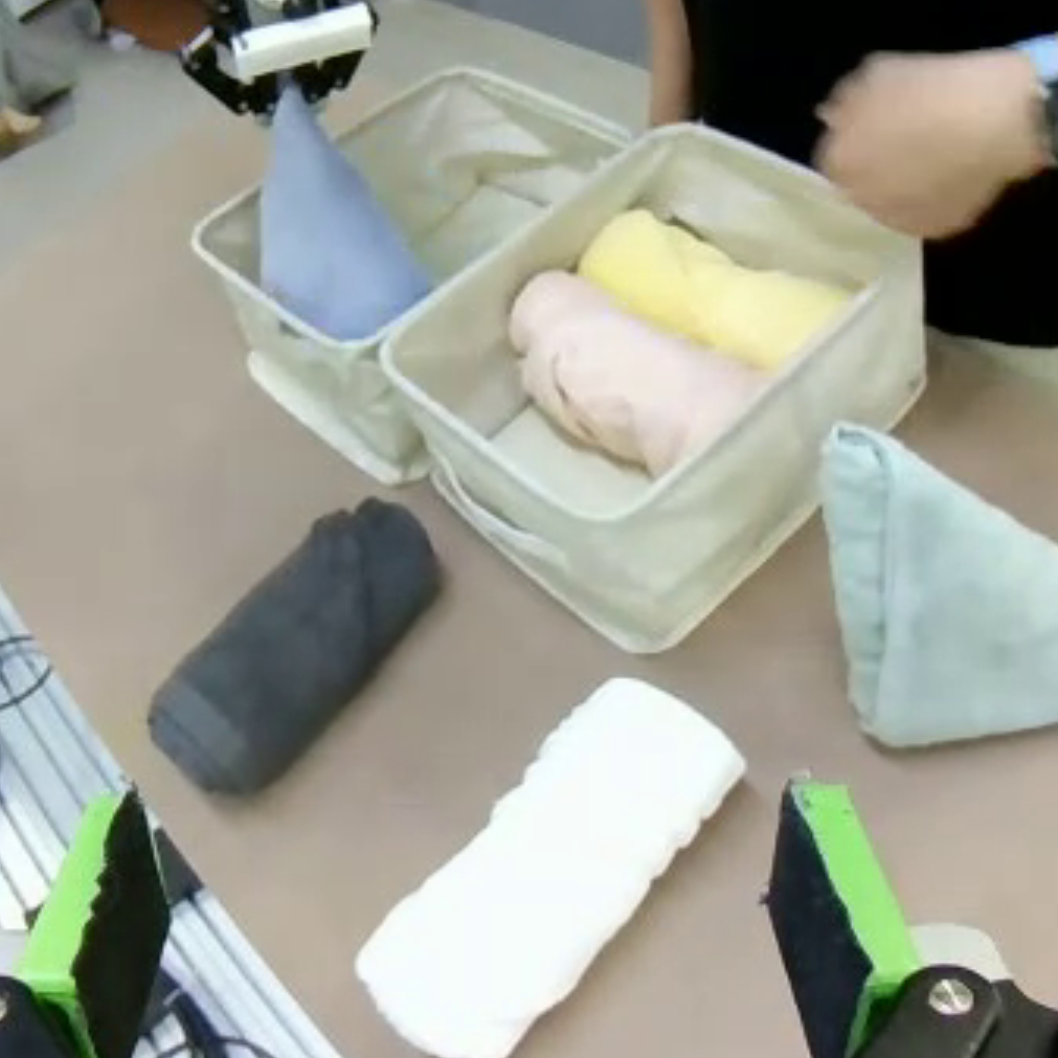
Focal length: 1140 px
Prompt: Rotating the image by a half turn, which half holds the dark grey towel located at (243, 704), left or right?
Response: Right

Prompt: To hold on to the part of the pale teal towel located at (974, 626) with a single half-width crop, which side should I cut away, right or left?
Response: Left

